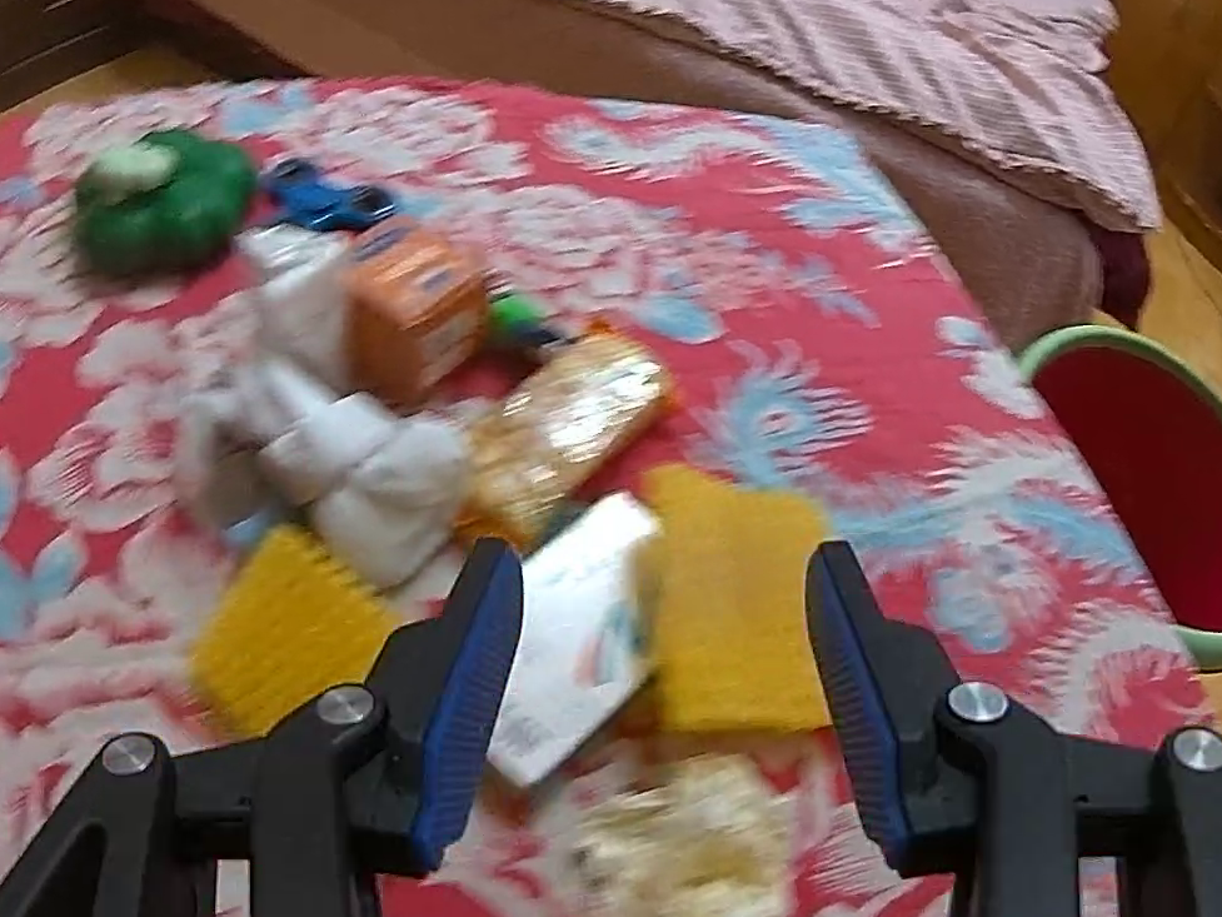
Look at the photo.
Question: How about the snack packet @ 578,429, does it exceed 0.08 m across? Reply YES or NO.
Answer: NO

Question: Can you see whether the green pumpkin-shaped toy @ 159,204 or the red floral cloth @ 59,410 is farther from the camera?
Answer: green pumpkin-shaped toy

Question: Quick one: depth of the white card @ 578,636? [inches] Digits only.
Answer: 8.1

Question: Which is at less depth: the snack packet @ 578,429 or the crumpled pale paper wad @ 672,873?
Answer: crumpled pale paper wad

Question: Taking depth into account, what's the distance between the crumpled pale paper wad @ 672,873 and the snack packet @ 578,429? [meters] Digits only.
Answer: 0.146

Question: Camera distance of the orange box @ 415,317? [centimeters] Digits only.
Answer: 24.0

